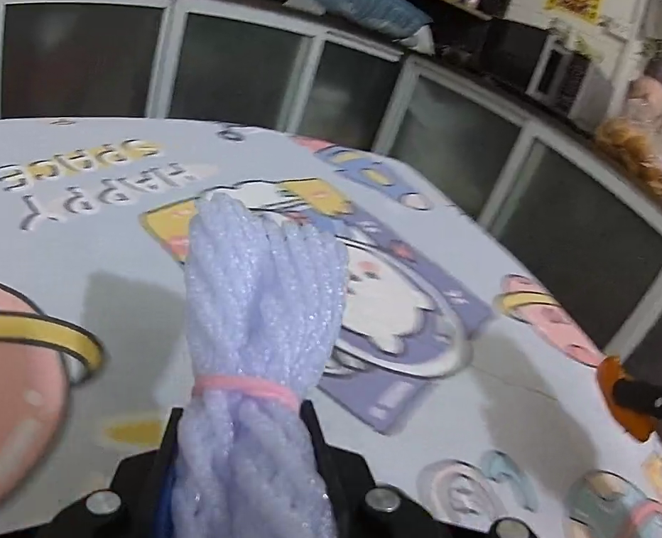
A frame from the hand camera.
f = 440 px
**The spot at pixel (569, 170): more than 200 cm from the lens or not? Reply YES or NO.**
NO

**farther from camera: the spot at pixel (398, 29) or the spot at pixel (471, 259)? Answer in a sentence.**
Of the pair the spot at pixel (398, 29) and the spot at pixel (471, 259), the one farther out is the spot at pixel (398, 29).

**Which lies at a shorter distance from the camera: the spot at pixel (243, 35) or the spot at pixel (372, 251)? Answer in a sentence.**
Between the spot at pixel (243, 35) and the spot at pixel (372, 251), the one closer to the camera is the spot at pixel (372, 251).

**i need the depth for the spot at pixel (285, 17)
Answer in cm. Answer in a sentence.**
The distance between the camera and the spot at pixel (285, 17) comes out to 116.4 cm.

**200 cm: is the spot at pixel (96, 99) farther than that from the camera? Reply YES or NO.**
NO

